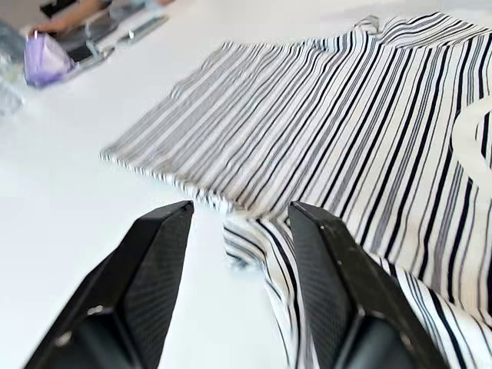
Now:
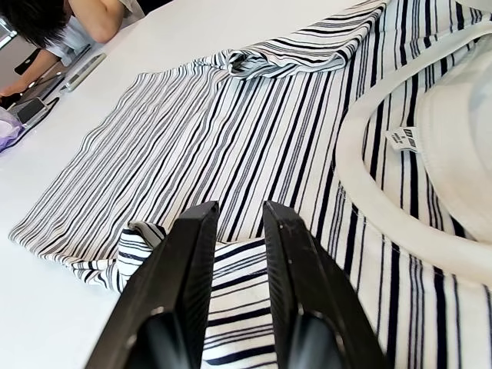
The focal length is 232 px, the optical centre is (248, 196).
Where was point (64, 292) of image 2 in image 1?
hidden
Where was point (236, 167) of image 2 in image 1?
[354, 136]
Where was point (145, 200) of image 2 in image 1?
[258, 148]
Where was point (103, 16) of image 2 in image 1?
out of view
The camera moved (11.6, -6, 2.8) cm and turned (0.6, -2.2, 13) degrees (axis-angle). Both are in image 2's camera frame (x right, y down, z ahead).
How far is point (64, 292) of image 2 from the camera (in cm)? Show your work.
In image 1: hidden, so can't triangulate
Estimated depth ≈ 20.6 cm
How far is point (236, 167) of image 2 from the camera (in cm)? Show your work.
In image 1: (354, 136)
Lens distortion: small
Corrected for the turn = (354, 136) rotated by (-0.6, 2.2, -13) degrees = (348, 114)
Parallax in x = 348 - 236 = 112 px
Pixels from centre = 348 - 248 = 100 px
Depth = (focal length * move right - pixels from centre * move ahead) / parallax = (232 * 11.6 - 100 * 2.8) / 112 = (2691.2 - 280) / 112 = 2411.2 / 112 = 21.5 cm
